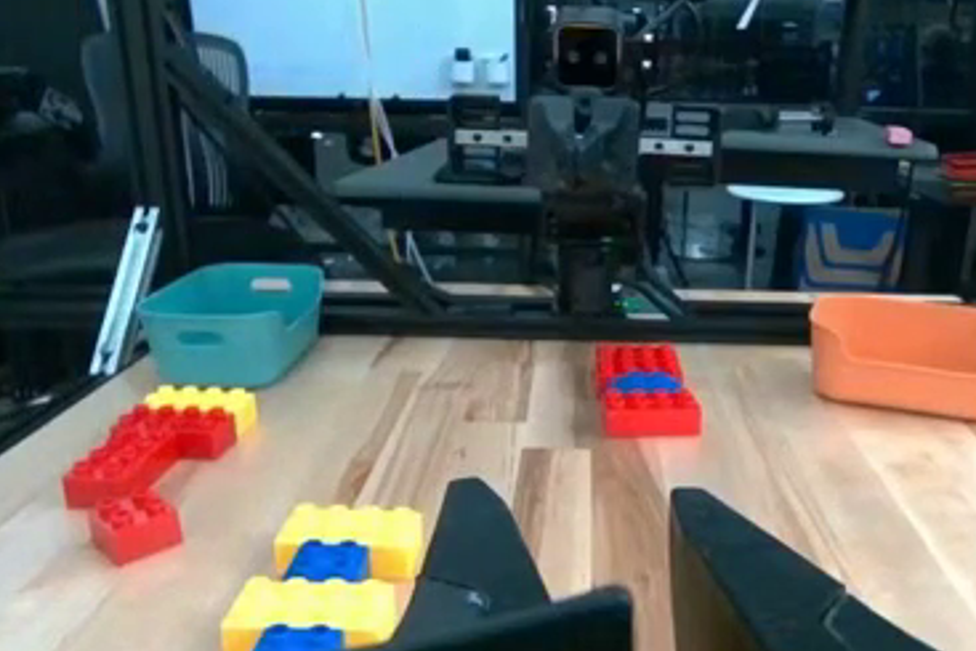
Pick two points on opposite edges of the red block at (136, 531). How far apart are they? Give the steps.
Physical size: about 3.2 cm
Opposite edges: (123, 496), (145, 556)
Size in pixels = sqrt((145 - 123)^2 + (556 - 496)^2) = 64 px
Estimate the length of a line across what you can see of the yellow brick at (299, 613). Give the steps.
Physical size: about 6.9 cm
Opposite edges: (221, 626), (394, 598)
Size in pixels = sqrt((394 - 221)^2 + (626 - 598)^2) = 175 px
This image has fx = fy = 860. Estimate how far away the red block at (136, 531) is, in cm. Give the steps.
Depth = focal length * physical size / size in pixels = 860 * 3.2 / 64 = 43.0 cm
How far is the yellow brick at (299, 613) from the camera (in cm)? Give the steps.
Depth = focal length * physical size / size in pixels = 860 * 6.9 / 175 = 33.9 cm
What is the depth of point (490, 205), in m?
1.144
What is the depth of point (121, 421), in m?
0.523
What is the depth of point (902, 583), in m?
0.425
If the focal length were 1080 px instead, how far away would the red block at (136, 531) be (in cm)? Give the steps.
Depth = focal length * physical size / size in pixels = 1080 * 3.2 / 64 = 54.0 cm
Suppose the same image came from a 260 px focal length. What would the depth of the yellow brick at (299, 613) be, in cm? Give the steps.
Depth = focal length * physical size / size in pixels = 260 * 6.9 / 175 = 10.3 cm
